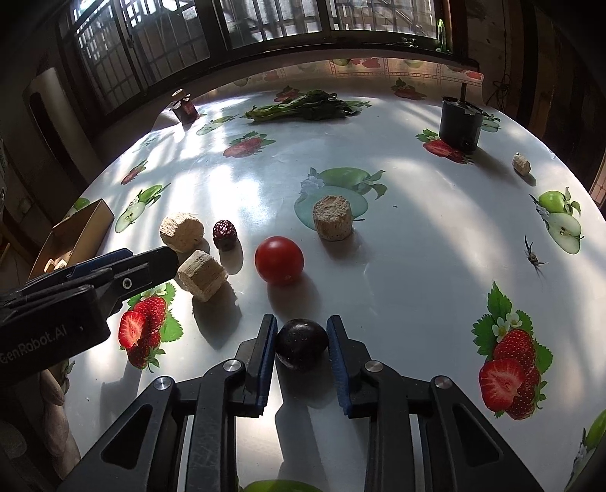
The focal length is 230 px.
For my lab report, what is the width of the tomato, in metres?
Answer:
0.031 m
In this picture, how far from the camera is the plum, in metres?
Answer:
0.105 m
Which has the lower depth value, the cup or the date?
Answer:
the date
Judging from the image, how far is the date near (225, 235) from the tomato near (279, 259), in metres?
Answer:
0.056 m
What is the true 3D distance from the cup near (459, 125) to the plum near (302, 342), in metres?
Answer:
0.295 m
